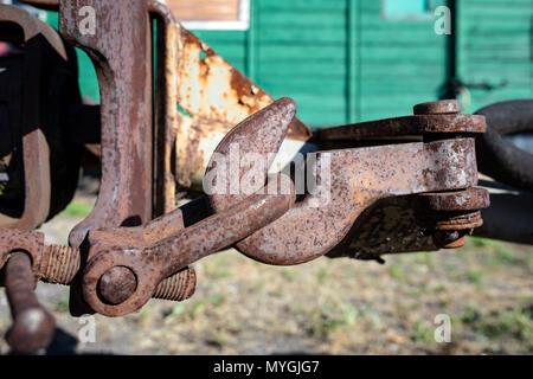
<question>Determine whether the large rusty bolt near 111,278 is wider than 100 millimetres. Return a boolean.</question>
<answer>false</answer>
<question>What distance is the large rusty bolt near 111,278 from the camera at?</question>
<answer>1096 millimetres or so.</answer>
